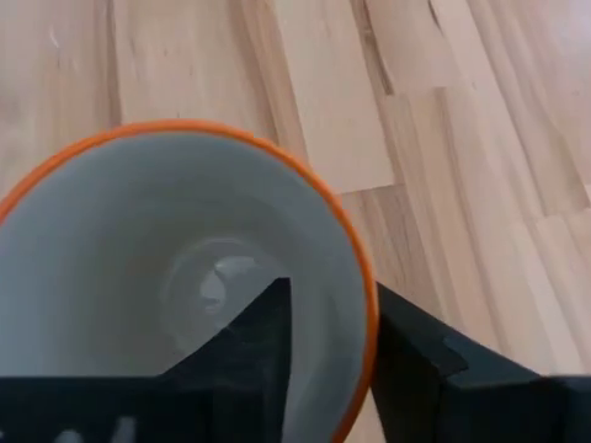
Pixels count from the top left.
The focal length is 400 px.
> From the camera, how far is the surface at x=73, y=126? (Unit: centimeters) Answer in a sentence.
The z-distance from the camera to the surface at x=73, y=126 is 21.0 cm.
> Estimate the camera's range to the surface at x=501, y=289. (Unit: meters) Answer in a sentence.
The surface at x=501, y=289 is at a depth of 0.191 m.
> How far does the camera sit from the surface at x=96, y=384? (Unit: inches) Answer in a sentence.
From the viewpoint of this photo, the surface at x=96, y=384 is 1.4 in away.
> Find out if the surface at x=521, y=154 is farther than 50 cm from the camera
No
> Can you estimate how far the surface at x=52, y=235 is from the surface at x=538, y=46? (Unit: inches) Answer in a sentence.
The 3D distance between the surface at x=538, y=46 and the surface at x=52, y=235 comes to 10.3 in.
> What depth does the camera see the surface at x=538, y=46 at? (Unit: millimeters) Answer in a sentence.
The surface at x=538, y=46 is at a depth of 229 mm.
